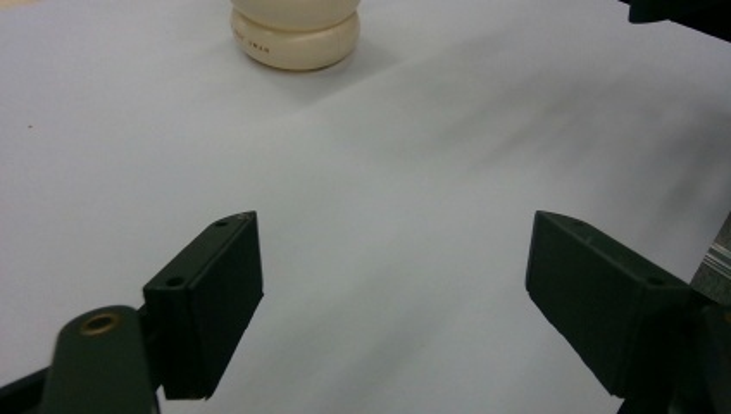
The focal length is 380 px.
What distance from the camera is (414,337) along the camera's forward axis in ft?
0.592

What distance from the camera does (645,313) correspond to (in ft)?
0.216

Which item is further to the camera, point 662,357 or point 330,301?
point 330,301

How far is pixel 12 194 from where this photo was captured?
0.205 m

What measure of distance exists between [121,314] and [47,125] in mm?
248

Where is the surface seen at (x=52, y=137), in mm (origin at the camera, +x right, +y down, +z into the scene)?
(-197, -44, 233)

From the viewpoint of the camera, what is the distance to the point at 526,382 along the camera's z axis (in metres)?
0.173

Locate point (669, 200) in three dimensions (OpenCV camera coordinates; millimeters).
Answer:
(211, -4, 257)

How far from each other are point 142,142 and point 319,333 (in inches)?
6.67

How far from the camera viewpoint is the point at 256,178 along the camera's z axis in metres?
0.230

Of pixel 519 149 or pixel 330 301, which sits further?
pixel 519 149

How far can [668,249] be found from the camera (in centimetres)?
23.1

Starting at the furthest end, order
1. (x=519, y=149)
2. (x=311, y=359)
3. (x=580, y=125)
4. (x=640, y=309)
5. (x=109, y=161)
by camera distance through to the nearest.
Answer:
1. (x=580, y=125)
2. (x=519, y=149)
3. (x=109, y=161)
4. (x=311, y=359)
5. (x=640, y=309)

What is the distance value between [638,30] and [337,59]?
356 mm

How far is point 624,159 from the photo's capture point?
0.279m

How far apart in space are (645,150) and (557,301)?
0.889ft

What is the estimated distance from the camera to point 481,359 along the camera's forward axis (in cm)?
17.7

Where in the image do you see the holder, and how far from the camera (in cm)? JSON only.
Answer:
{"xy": [293, 35], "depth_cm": 26.9}
